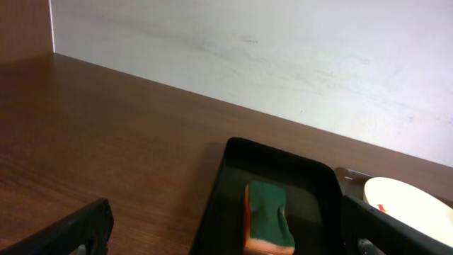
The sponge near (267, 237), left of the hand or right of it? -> right
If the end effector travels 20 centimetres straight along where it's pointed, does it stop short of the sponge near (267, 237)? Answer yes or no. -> No.
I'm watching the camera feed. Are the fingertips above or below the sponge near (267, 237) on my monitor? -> Above.
